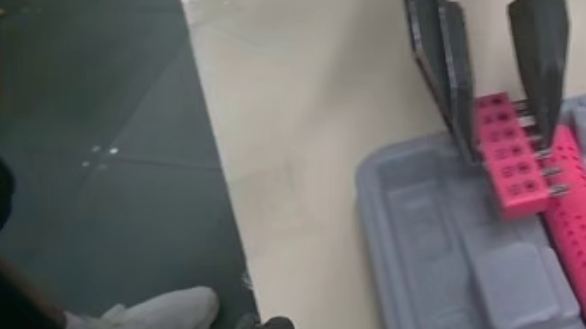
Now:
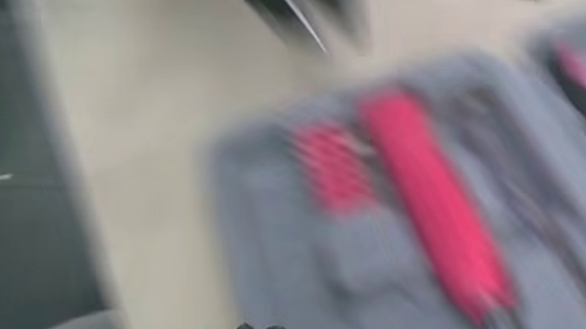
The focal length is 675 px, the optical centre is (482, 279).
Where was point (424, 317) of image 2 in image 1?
out of view
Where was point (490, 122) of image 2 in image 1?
out of view
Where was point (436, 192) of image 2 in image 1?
out of view
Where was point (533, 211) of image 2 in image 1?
out of view
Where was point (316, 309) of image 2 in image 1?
out of view
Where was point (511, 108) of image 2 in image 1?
out of view
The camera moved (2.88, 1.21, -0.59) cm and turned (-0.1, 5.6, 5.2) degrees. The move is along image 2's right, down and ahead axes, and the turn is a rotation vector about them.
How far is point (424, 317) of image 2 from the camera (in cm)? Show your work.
Match in image 1: out of view, so can't triangulate
Depth by eye ~ 21.3 cm
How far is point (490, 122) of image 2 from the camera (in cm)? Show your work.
Match in image 1: out of view, so can't triangulate
Depth by eye ~ 25.6 cm
